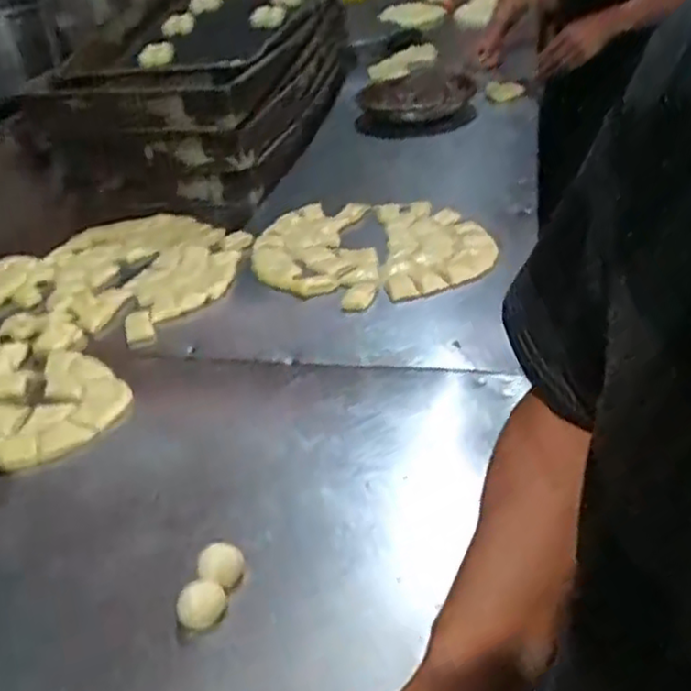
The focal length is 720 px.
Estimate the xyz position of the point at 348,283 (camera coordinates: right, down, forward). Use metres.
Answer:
(0.004, -0.078, 0.907)

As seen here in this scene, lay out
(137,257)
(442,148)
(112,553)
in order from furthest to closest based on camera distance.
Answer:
(442,148) → (137,257) → (112,553)

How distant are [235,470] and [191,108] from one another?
0.563m

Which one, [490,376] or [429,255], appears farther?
[429,255]

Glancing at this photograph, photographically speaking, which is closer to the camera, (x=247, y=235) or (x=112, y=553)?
(x=112, y=553)

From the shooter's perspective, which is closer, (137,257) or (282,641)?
(282,641)

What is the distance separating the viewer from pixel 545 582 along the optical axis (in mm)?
351

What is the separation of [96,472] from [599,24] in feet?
4.175

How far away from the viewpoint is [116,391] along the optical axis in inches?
30.22

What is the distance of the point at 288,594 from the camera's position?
1.834ft

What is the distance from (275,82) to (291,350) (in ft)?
1.844

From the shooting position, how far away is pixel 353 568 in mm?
577

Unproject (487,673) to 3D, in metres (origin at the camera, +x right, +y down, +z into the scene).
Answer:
(0.065, 0.150, 0.328)

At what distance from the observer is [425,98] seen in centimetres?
136.2

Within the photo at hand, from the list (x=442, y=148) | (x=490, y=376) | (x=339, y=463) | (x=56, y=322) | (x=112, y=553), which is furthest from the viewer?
(x=442, y=148)

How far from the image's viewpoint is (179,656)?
0.525m

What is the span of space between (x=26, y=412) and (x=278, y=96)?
68.6 centimetres

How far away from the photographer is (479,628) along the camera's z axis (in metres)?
0.344

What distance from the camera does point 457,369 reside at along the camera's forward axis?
76.7cm

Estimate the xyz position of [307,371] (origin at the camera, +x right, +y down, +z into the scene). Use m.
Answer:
(-0.042, 0.029, 0.790)

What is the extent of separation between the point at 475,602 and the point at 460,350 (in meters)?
0.452

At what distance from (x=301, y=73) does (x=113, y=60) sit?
0.401 metres

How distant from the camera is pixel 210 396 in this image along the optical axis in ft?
2.522
